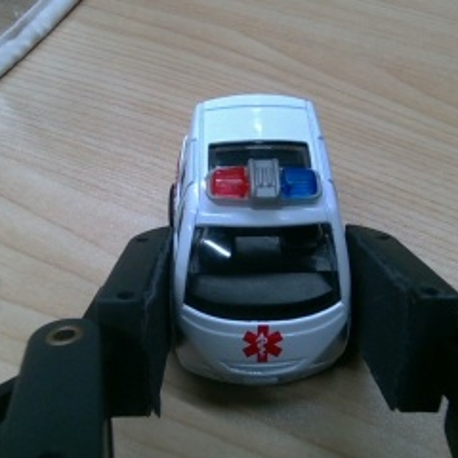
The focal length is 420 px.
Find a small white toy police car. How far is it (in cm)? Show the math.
Position in the image: (260, 268)
Edges: (174, 241), (344, 237)
Size in pixels = √((344 - 174)² + (241 - 237)²) = 170 px
Physical size ≈ 3.4 cm
Distance = focal length · physical size / size in pixels = 420 · 3.4 / 170 = 8.4 cm
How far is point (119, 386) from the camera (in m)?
0.071
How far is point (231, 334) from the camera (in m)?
0.078
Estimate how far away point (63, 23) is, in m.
0.176
